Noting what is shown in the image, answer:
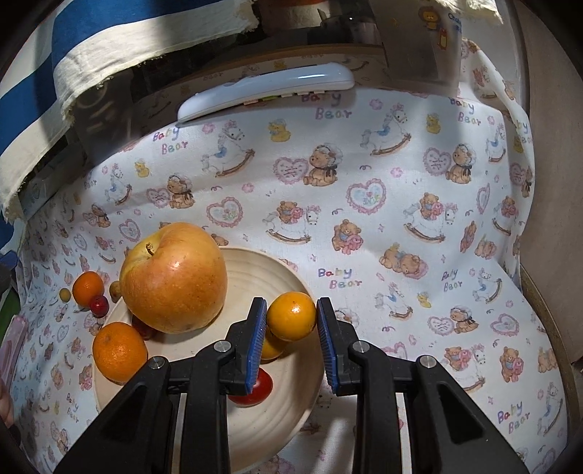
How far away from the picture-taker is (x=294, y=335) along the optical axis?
0.111 m

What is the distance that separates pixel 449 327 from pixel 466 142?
0.166 metres

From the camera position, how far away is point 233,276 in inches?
7.60

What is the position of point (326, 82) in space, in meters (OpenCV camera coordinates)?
(0.023, -0.107, 0.117)

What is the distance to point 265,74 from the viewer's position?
122 mm

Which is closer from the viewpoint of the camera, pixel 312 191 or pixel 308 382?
pixel 308 382

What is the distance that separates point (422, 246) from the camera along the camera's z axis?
181 mm

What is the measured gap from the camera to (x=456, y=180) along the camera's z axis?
0.155 metres

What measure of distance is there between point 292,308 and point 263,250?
0.376 ft

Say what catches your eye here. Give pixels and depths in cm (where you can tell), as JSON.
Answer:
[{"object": "small orange fruit", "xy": [292, 315], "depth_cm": 10.9}, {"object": "bear-print cloth", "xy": [383, 218], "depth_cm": 19.0}, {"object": "cream plate", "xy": [262, 430], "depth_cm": 9.6}, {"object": "red cherry-like fruit", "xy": [255, 392]}, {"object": "dark red fruit", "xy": [144, 328], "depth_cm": 14.8}]

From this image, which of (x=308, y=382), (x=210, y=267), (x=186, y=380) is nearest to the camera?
(x=186, y=380)

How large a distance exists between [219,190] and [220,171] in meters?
0.020

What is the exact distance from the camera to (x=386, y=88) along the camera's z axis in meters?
0.131

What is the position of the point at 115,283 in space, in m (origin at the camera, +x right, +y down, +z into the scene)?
(-0.204, 0.043, 0.198)

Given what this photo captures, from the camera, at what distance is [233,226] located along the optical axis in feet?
0.694

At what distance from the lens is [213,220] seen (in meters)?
0.208

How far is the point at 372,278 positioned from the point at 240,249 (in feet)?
0.389

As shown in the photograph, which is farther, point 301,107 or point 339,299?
point 339,299
